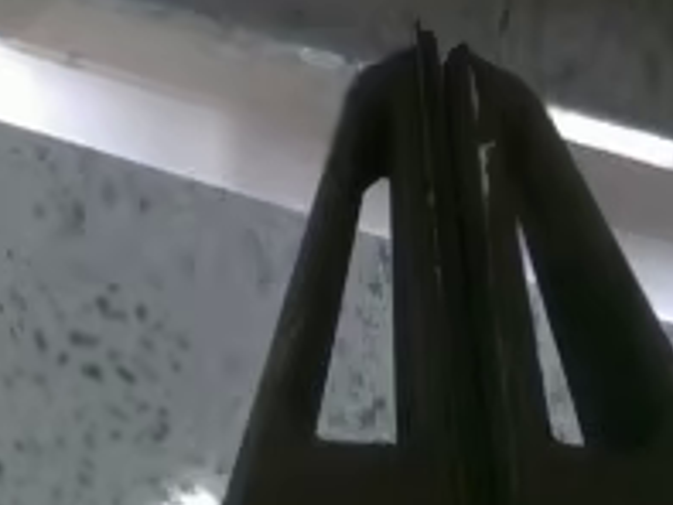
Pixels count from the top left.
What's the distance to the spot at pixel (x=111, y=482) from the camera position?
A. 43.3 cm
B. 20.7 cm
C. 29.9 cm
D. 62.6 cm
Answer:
B. 20.7 cm
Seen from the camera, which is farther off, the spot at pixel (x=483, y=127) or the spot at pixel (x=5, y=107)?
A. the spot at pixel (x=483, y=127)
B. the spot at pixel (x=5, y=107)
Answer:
B. the spot at pixel (x=5, y=107)
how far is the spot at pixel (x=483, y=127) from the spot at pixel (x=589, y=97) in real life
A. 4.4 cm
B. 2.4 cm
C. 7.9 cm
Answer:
A. 4.4 cm
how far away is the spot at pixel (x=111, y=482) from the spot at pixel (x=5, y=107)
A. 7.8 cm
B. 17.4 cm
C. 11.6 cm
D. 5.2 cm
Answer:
A. 7.8 cm
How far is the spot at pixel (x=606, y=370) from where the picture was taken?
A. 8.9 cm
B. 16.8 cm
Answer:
A. 8.9 cm
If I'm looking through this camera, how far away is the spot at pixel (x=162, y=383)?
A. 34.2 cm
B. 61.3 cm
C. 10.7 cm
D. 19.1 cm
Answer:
D. 19.1 cm
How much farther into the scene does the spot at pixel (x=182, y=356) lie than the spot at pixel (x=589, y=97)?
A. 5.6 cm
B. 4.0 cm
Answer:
B. 4.0 cm
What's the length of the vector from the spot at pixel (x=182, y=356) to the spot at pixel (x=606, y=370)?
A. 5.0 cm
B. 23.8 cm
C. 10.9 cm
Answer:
C. 10.9 cm
